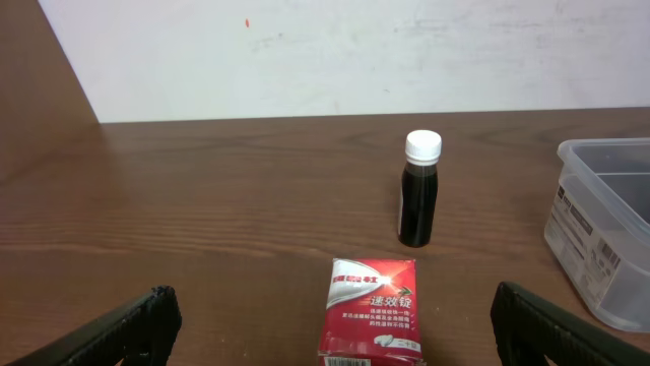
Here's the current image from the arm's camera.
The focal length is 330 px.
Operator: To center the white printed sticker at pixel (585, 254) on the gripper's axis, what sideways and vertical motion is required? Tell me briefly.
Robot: The gripper should go 7.8 inches right and 3.4 inches down.
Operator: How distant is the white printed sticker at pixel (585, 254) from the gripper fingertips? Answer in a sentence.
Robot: Measured from the fingertips, the white printed sticker at pixel (585, 254) is 9.9 inches away.
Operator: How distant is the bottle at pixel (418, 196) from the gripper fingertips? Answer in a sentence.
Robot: Measured from the fingertips, the bottle at pixel (418, 196) is 8.7 inches away.
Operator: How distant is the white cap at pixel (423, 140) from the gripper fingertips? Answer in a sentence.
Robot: Measured from the fingertips, the white cap at pixel (423, 140) is 8.2 inches away.
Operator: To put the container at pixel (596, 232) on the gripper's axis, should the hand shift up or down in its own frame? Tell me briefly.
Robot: Move down.
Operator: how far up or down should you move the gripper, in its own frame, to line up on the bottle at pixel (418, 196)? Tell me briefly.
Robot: It's 2.7 inches down in the gripper's frame.
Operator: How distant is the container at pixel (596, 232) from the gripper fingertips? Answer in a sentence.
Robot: Measured from the fingertips, the container at pixel (596, 232) is 9.4 inches away.
